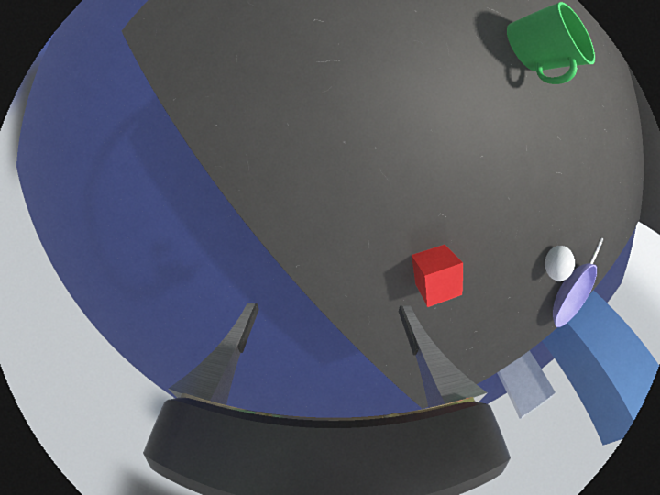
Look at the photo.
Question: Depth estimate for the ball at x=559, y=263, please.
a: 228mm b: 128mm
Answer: a: 228mm

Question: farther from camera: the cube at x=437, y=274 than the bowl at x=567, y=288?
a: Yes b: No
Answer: b: No

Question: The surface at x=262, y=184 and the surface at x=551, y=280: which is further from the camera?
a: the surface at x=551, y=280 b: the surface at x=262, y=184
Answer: a: the surface at x=551, y=280

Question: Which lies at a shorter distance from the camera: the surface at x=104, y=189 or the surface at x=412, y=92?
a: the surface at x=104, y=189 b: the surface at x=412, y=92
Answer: b: the surface at x=412, y=92

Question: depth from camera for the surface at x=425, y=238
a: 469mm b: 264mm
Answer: b: 264mm

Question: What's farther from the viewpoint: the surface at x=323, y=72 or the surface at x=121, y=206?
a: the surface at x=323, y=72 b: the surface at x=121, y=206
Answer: b: the surface at x=121, y=206

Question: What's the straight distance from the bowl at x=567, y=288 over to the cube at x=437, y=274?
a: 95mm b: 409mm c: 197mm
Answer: b: 409mm

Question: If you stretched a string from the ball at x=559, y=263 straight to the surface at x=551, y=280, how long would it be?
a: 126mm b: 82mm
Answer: a: 126mm

